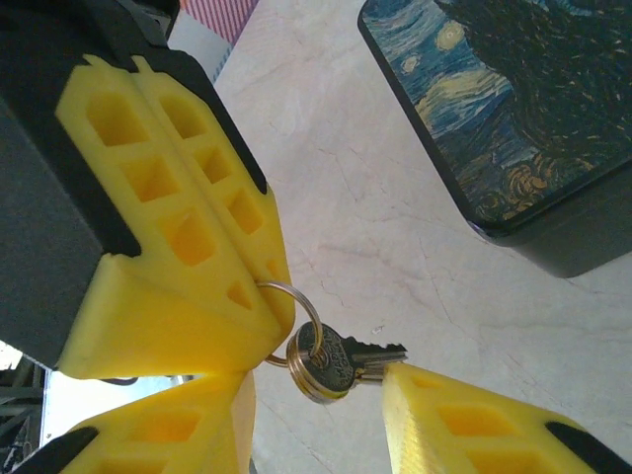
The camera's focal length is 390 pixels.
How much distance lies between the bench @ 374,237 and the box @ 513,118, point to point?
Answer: Roughly 15.6 centimetres.
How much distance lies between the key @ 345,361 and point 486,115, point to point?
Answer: Roughly 11.7 centimetres.
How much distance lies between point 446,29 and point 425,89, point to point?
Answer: Roughly 3.0 centimetres.
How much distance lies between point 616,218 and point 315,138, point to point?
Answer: Roughly 27.8 centimetres.
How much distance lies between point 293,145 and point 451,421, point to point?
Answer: Roughly 36.2 centimetres.
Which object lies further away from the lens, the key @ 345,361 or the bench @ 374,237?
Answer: The bench.
